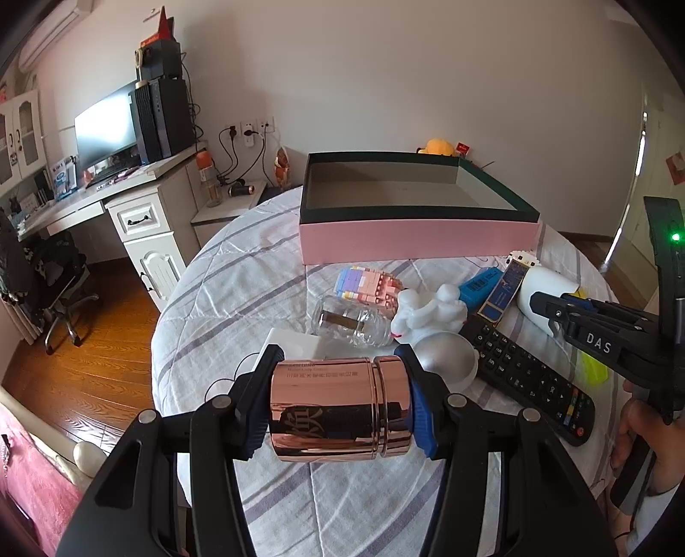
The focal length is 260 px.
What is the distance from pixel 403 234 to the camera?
0.822 ft

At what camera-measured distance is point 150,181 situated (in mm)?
756

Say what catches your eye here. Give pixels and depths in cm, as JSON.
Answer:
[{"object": "figurine", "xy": [432, 317], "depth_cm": 15.0}, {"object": "remote", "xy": [528, 375], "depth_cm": 14.1}, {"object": "block toy", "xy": [365, 283], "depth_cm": 17.8}, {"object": "bed", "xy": [240, 291], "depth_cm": 23.3}, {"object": "shiny rose-gold canister", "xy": [341, 414], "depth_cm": 8.2}, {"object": "box", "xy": [417, 242], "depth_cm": 25.8}]

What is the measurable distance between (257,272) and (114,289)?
1837mm

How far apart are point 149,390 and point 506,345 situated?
4.069 feet

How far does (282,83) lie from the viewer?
100.2cm

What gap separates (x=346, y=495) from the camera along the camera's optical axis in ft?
0.348

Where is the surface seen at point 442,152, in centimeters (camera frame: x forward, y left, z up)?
(110.2, -51.7, 63.0)

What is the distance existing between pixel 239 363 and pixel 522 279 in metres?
0.255

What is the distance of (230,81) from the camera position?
0.949 m

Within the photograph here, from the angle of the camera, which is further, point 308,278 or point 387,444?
point 308,278

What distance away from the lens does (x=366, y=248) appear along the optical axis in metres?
0.259

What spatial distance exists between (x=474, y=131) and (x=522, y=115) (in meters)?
0.424

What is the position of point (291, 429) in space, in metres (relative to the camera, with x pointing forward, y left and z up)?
(0.080, 0.015, -0.051)

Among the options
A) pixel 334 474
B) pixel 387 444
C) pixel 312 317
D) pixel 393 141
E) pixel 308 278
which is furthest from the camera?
pixel 393 141

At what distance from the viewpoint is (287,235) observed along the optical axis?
12.28 inches

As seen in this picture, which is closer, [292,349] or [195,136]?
[292,349]

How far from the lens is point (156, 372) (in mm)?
170
